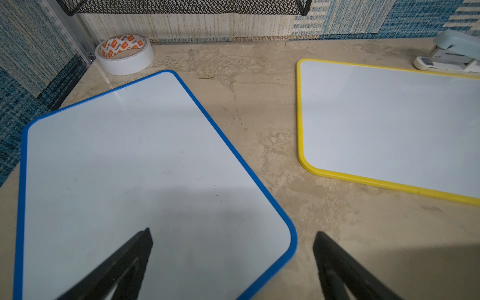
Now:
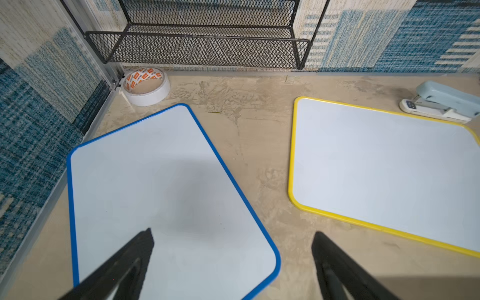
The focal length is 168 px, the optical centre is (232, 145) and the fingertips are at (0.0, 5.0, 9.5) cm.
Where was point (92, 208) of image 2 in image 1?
[50, 186]
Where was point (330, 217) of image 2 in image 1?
[353, 180]
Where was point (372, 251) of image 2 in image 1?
[410, 218]
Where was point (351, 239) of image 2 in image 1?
[382, 206]
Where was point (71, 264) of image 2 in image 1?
[13, 258]
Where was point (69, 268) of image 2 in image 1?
[11, 264]
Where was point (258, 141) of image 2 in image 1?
[259, 105]
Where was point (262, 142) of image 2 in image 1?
[262, 105]
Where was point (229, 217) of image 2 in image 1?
[228, 187]
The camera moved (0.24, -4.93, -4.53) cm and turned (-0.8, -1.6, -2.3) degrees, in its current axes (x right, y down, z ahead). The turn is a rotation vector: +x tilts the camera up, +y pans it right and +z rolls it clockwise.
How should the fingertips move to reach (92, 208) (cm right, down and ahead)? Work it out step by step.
Match in image 1: (50, 186)
Lens distortion: small, but non-square pixels can throw off triangulation
Depth ≈ 22.5 cm
Right of the camera ≈ -18.7 cm
Down from the camera ≈ 7.9 cm
Offset = (right, down, depth) - fingertips = (-18.7, 7.9, 22.5) - (0.0, 5.0, 9.5) = (-18.7, 2.9, 13.0) cm
Between the fingers? no
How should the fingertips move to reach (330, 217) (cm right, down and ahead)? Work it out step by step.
Match in image 1: (353, 180)
Lens distortion: small, but non-square pixels can throw off triangulation
Depth ≈ 21.7 cm
Right of the camera ≈ 12.8 cm
Down from the camera ≈ 8.7 cm
Offset = (right, down, depth) - fingertips = (12.8, 8.7, 21.7) - (0.0, 5.0, 9.5) = (12.8, 3.7, 12.2) cm
Between the fingers? no
